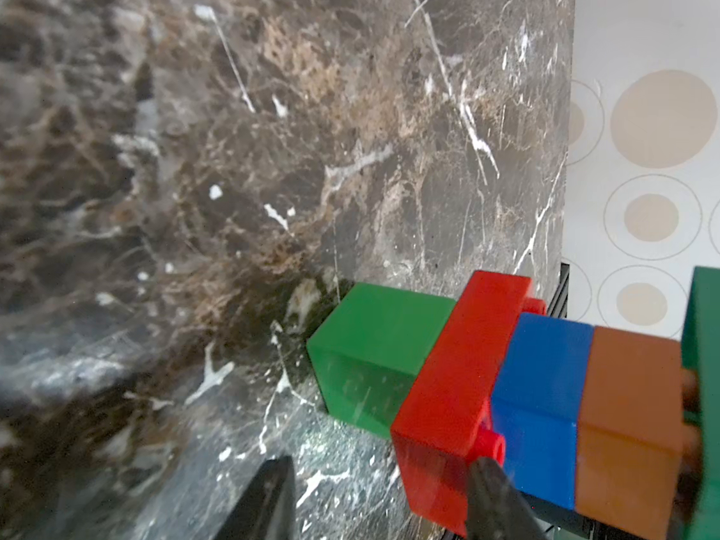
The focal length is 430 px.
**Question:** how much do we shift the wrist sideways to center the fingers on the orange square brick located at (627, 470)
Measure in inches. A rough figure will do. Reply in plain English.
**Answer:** Relative to the jaws, the side-to-side position of the orange square brick located at (627, 470) is 2 in right.

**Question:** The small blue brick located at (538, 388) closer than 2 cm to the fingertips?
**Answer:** No

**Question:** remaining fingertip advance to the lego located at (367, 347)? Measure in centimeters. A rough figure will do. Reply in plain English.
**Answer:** The forward offset of the lego located at (367, 347) from the gripper's fingertips along the approach axis is 4 cm.

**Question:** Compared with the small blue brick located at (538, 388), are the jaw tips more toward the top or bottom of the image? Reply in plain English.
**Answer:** The jaw tips are nearer the bottom of the image than the small blue brick located at (538, 388).

